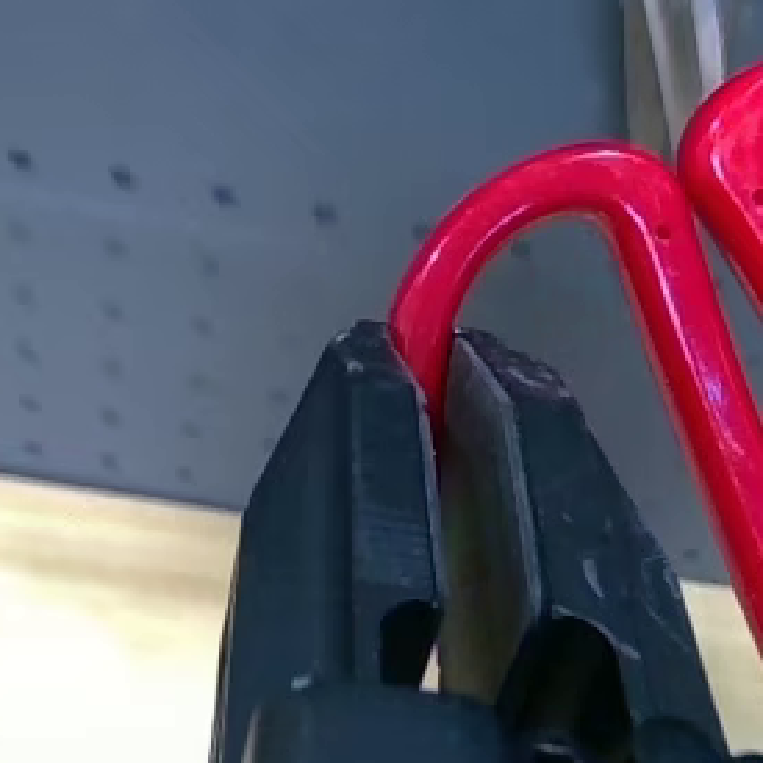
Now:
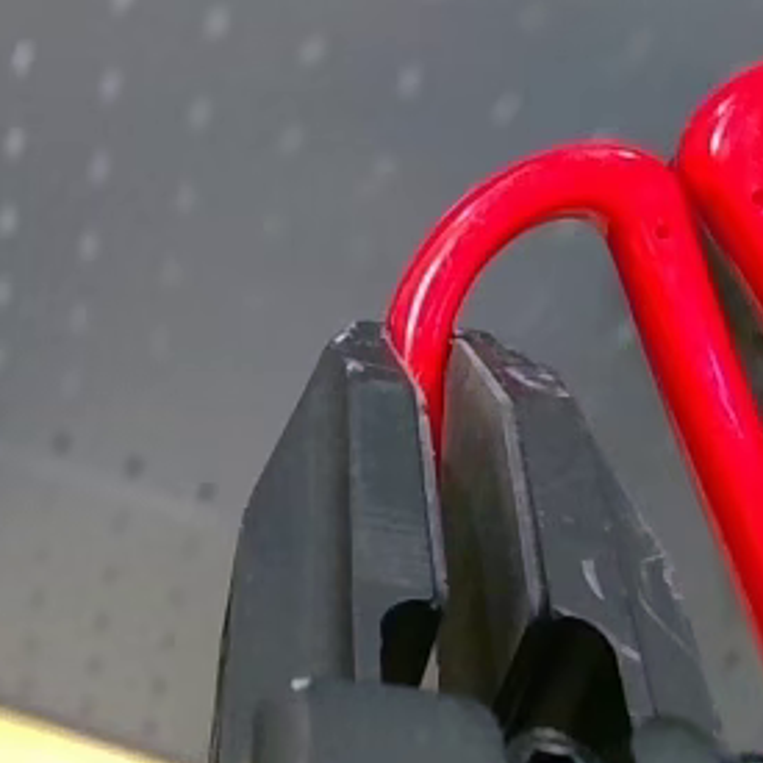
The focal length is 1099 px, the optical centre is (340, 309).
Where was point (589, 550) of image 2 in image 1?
on the gripper
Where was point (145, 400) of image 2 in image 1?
out of view
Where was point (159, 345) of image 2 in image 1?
out of view
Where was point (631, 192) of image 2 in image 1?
moved
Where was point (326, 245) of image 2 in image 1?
out of view
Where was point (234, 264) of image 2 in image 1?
out of view
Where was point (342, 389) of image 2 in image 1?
on the gripper
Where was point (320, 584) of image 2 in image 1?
on the gripper
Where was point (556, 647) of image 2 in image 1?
on the gripper
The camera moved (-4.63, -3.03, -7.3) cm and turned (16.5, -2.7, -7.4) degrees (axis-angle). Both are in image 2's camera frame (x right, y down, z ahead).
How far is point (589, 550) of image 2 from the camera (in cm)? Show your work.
In image 1: it moves with the camera, so can't triangulate
Depth by eye: about 8.5 cm
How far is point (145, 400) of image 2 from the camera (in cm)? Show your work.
In image 1: out of view, so can't triangulate
Depth by eye: about 31.3 cm
